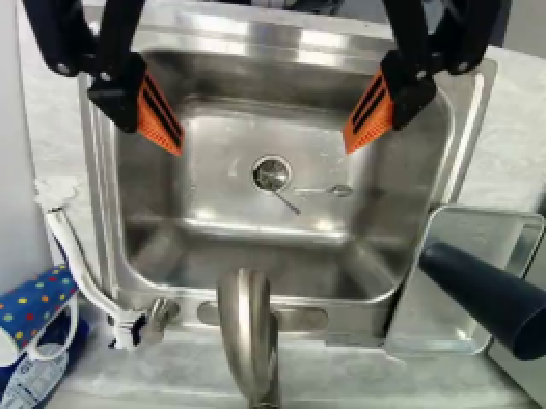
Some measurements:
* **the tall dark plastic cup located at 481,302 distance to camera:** 10.2 inches
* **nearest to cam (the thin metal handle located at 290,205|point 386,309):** point 386,309
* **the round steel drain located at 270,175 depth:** 21.1 inches
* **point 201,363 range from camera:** 15.2 inches
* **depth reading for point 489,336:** 16.0 inches
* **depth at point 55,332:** 13.0 inches
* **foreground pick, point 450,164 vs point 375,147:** point 450,164
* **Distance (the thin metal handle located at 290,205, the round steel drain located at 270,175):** 4.0 inches
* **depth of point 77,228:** 14.1 inches
